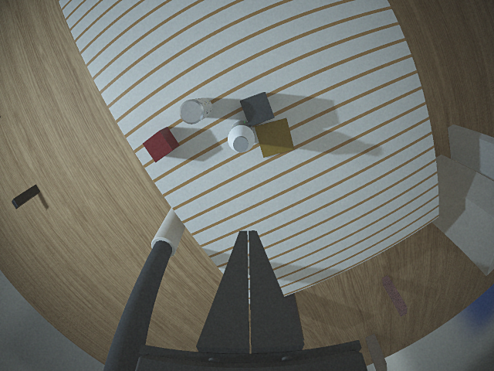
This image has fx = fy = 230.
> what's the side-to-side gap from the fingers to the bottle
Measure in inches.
0.4 inches left
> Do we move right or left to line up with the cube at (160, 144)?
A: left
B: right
A
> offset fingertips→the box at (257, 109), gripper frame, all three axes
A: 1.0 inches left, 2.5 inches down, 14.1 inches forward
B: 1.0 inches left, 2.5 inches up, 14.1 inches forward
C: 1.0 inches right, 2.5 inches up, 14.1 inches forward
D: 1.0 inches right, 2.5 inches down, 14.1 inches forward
C
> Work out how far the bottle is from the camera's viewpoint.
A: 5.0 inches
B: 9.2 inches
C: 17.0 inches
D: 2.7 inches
C
